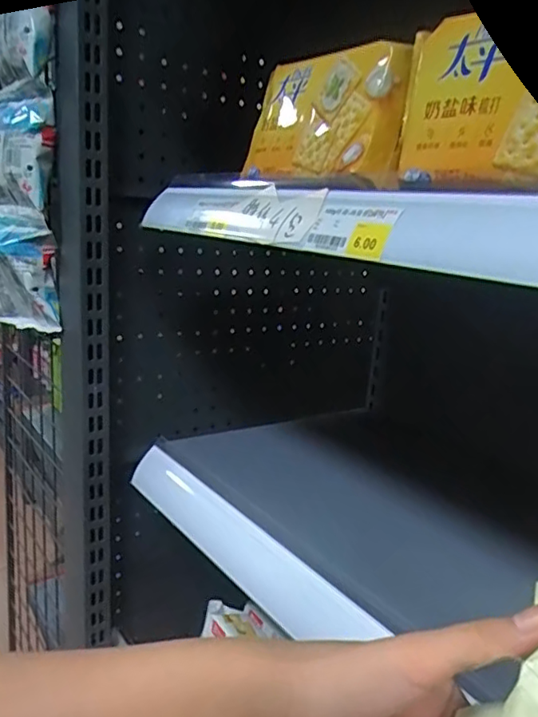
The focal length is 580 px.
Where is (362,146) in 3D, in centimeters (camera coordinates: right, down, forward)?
(5.8, -13.1, 35.5)

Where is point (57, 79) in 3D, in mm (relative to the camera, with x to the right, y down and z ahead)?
(-198, -262, 540)

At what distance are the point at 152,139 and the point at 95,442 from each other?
1.114 ft

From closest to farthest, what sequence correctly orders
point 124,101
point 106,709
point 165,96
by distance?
point 106,709 < point 124,101 < point 165,96

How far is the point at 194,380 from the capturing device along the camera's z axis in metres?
0.725

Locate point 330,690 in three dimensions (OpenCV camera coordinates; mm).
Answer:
(25, 134, 233)

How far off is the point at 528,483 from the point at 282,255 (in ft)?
1.319

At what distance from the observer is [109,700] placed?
0.228 meters

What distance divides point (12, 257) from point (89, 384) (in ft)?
0.483

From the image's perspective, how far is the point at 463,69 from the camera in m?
0.296

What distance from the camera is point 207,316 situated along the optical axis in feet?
2.345

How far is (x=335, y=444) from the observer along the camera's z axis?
684mm

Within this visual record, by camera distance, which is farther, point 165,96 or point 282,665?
point 165,96

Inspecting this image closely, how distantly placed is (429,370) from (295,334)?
0.188 meters

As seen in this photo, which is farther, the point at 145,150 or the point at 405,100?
the point at 145,150

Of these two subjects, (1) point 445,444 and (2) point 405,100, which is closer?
(2) point 405,100

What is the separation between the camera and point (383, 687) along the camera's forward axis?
0.230 meters

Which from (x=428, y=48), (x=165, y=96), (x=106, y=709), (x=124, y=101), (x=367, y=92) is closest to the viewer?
(x=106, y=709)

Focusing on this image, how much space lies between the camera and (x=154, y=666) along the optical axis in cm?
24.0

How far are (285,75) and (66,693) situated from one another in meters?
0.401

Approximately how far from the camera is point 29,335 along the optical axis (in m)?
0.799

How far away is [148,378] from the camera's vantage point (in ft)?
2.262

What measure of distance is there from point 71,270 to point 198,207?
0.203 meters
